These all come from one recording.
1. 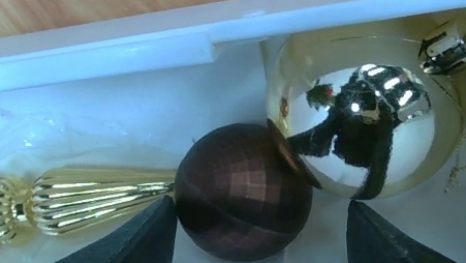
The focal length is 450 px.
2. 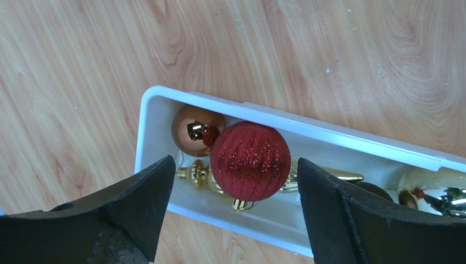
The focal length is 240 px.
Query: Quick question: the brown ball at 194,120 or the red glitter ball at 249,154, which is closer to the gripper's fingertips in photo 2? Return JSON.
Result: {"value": "red glitter ball"}
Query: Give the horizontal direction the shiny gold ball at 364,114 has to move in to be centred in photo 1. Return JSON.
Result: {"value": "left"}
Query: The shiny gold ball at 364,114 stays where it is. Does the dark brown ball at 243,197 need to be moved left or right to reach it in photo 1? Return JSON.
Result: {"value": "right"}
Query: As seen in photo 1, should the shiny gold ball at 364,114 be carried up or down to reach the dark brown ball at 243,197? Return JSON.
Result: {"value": "down"}
